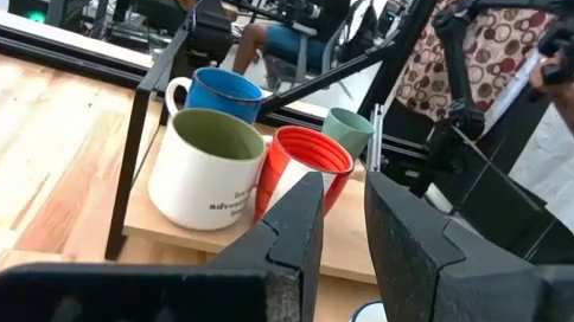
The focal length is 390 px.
Query: To line the gripper up with the handle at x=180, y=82 along the image's horizontal axis, should it move left or right?
Result: Left.
Query: Straight-line distance from the fingertips of the gripper to the lettered mug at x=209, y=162: greater than 60 centimetres? Reply YES or NO.
Result: NO.
Query: Which way, up or down in the image, would the handle have to slide to end up at the lettered mug?
Result: Down.
